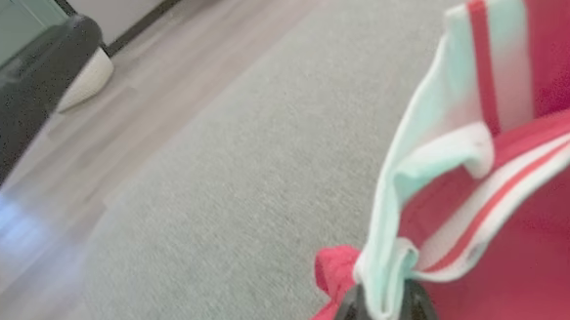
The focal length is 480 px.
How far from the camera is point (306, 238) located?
0.27m

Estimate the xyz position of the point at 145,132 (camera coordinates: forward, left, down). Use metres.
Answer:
(1.721, 0.442, -0.078)

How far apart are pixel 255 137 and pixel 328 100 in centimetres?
6.5

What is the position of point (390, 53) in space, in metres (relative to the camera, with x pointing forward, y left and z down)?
(0.370, -0.079, -0.078)

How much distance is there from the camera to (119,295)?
0.35m

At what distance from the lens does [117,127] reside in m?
1.87

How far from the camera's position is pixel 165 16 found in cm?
254.7

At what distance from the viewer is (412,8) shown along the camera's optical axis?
1.346ft

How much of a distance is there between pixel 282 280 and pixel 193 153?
20.8 centimetres

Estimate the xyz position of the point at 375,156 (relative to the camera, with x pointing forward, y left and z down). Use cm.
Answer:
(28.6, -5.3, -0.2)

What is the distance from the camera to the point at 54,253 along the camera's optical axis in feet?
4.78

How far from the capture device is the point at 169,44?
2.21m

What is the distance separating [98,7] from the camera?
7.837ft

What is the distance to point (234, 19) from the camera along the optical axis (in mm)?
2027

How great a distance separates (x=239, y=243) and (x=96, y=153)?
1625 mm
